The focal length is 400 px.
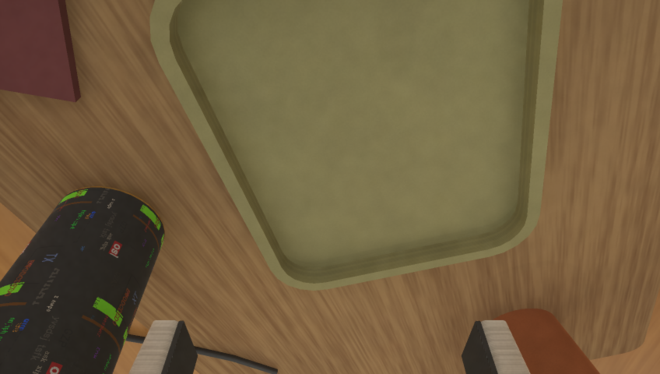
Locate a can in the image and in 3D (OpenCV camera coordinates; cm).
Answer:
(78, 284), at (-9.7, 3.8, 15.3)

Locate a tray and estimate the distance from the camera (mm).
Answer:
(369, 125), 182 mm

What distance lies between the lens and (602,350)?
0.326 metres

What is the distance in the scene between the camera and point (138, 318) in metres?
0.268

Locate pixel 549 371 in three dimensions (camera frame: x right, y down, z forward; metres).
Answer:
(0.133, 0.112, 0.242)

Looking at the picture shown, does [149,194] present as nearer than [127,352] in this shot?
Yes

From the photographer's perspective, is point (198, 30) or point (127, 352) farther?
point (127, 352)

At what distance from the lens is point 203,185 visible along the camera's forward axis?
0.202 meters

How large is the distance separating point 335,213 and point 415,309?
4.38 inches

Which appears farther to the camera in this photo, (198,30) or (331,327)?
(331,327)

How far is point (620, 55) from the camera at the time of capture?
6.70 inches

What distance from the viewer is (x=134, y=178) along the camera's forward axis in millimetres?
197

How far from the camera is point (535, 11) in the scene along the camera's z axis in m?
0.149

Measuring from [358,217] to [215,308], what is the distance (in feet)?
0.400

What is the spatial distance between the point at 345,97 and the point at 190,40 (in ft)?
0.217

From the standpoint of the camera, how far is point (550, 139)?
0.195 meters

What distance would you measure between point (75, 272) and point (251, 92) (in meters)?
0.100

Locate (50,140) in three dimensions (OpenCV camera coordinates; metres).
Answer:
(-0.128, -0.021, 0.182)

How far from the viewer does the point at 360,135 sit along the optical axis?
185 millimetres
